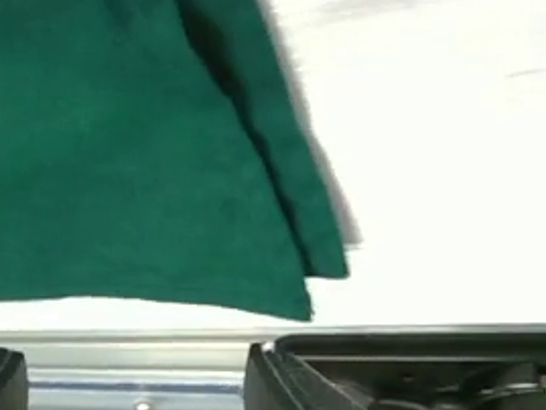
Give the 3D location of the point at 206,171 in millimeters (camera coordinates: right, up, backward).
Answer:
(-18, 9, -210)

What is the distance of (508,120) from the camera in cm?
18.9

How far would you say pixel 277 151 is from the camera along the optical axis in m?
0.204

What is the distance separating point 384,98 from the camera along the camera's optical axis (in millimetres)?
186

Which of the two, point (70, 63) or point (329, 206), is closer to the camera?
point (70, 63)

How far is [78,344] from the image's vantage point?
13.07 inches

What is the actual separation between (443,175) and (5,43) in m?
0.111

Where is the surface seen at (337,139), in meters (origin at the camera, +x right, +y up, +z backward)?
(0.015, 0.016, -0.199)

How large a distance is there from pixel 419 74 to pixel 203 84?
0.047m

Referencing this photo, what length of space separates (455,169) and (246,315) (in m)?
0.108

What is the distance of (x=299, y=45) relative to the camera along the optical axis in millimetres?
175

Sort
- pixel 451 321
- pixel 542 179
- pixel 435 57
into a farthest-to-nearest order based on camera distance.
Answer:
pixel 451 321 > pixel 542 179 > pixel 435 57

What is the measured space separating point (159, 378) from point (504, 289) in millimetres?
166

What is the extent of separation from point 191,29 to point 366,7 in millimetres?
36

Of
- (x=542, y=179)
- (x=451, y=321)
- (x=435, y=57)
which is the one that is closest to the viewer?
(x=435, y=57)

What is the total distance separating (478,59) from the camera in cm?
17.4

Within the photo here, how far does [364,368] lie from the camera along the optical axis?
0.298 metres

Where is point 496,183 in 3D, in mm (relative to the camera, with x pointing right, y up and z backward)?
(54, 5, -208)

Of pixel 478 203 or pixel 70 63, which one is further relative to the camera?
pixel 478 203

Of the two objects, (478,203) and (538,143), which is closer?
(538,143)

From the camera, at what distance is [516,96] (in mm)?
182

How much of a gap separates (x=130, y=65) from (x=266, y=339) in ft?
0.491

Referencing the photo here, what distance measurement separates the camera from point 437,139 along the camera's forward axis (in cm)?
19.6
